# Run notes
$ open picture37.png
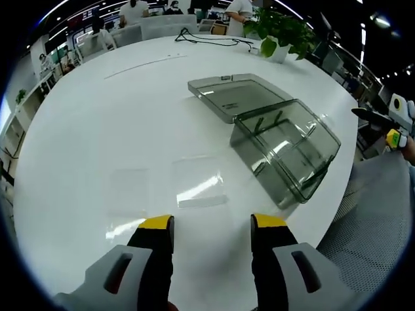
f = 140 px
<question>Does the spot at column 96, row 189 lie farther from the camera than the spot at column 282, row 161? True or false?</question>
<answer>False</answer>
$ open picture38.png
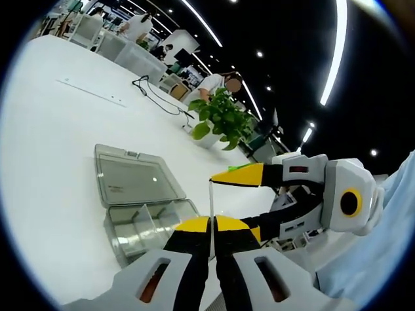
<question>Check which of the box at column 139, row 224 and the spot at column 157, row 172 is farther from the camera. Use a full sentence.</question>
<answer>As for the box at column 139, row 224 and the spot at column 157, row 172, the farther away is the spot at column 157, row 172.</answer>
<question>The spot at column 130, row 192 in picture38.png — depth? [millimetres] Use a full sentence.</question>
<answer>From the lens, the spot at column 130, row 192 in picture38.png is about 182 mm away.</answer>
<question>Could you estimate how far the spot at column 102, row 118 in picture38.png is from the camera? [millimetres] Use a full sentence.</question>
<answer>Looking through the camera, the spot at column 102, row 118 in picture38.png is about 266 mm away.</answer>
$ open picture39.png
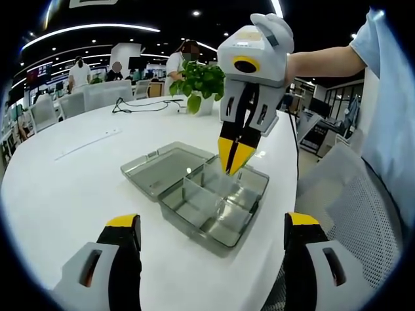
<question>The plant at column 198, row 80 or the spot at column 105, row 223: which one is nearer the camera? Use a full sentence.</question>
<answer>Looking at the plant at column 198, row 80 and the spot at column 105, row 223, the camera sits closer to the spot at column 105, row 223.</answer>
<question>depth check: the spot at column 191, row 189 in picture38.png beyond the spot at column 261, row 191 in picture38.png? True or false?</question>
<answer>False</answer>
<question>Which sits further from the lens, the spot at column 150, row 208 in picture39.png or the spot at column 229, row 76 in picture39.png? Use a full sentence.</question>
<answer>Depth comparison of the spot at column 229, row 76 in picture39.png and the spot at column 150, row 208 in picture39.png: the farther is the spot at column 150, row 208 in picture39.png.</answer>
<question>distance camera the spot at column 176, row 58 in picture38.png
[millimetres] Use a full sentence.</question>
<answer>Along the camera's viewing axis, the spot at column 176, row 58 in picture38.png is 3026 mm out.</answer>
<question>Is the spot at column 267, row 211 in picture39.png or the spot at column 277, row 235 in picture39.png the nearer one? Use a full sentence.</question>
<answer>When the spot at column 267, row 211 in picture39.png and the spot at column 277, row 235 in picture39.png are compared by distance to the camera, the closer is the spot at column 277, row 235 in picture39.png.</answer>
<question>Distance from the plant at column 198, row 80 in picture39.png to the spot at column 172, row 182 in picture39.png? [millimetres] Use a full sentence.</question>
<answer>The real-world distance between the spot at column 172, row 182 in picture39.png and the plant at column 198, row 80 in picture39.png is approximately 550 mm.</answer>
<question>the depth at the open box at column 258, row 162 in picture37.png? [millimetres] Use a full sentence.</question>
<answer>The z-distance from the camera to the open box at column 258, row 162 in picture37.png is 142 mm.</answer>
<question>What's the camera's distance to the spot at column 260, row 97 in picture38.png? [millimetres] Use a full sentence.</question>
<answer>Measured from the camera, the spot at column 260, row 97 in picture38.png is 4918 mm away.</answer>
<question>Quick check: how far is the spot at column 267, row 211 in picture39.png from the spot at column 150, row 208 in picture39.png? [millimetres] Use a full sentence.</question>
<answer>Taking depth into account, the spot at column 267, row 211 in picture39.png and the spot at column 150, row 208 in picture39.png are 206 mm apart.</answer>
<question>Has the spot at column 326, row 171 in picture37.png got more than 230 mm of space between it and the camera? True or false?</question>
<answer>False</answer>
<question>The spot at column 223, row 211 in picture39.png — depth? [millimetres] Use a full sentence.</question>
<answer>The scene depth at the spot at column 223, row 211 in picture39.png is 216 mm.</answer>
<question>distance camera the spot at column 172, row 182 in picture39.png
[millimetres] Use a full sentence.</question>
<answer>Along the camera's viewing axis, the spot at column 172, row 182 in picture39.png is 224 mm out.</answer>
